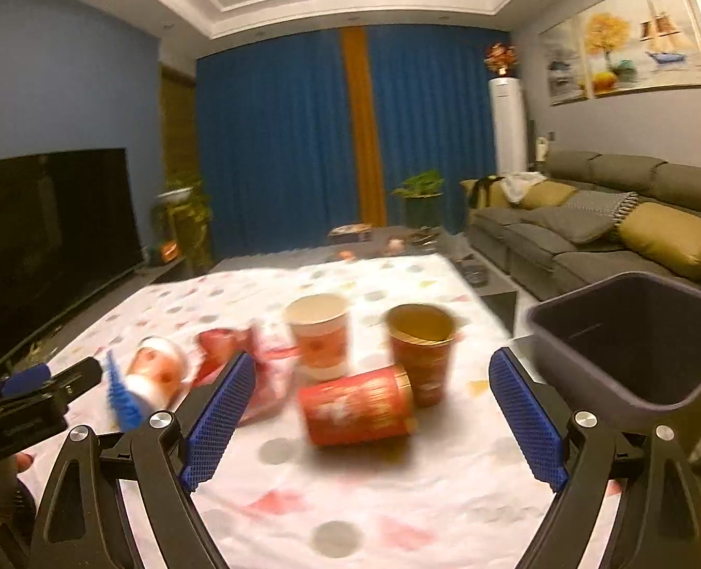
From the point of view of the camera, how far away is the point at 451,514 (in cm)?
17.2

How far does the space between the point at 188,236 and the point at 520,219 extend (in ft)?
8.160

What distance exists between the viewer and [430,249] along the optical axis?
1023 millimetres

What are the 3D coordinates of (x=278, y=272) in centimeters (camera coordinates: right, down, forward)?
(-16.2, -2.7, 70.8)

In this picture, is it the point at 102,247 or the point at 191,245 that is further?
the point at 191,245

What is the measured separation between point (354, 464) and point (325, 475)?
25 mm

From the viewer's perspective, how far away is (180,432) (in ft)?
0.230

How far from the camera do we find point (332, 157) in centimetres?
310.1

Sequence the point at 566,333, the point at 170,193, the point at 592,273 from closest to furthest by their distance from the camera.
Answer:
the point at 566,333 → the point at 592,273 → the point at 170,193

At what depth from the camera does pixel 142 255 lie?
1891 millimetres

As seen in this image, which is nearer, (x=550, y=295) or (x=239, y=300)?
(x=239, y=300)

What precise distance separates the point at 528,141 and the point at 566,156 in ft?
3.023

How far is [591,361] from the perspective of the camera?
13.51 inches

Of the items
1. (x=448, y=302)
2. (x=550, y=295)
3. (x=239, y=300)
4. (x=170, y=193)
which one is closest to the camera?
(x=448, y=302)

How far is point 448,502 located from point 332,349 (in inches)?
7.30

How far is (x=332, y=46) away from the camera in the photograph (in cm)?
267.6

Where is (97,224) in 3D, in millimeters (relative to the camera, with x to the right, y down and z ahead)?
(-1512, -332, 1435)

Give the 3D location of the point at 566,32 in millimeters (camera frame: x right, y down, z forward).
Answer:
(1836, -2173, 1608)

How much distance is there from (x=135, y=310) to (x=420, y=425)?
63.8cm

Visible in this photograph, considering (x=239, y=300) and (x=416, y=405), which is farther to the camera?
(x=239, y=300)

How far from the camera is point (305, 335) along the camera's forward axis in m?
0.309

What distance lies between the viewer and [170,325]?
508mm

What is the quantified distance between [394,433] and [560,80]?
3241 millimetres
